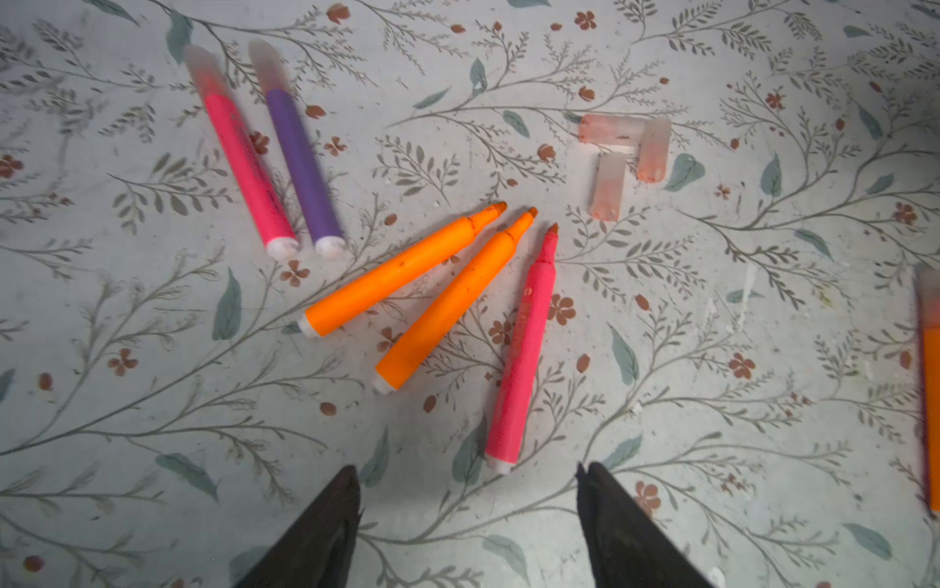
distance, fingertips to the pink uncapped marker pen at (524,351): 3.1 inches
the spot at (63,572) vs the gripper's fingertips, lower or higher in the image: lower
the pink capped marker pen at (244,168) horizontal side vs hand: left
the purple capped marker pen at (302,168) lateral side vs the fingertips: left
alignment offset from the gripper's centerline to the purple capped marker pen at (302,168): 3.5 inches left / 2.5 inches up
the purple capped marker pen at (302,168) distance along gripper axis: 5.0 inches
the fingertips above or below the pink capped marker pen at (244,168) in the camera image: below
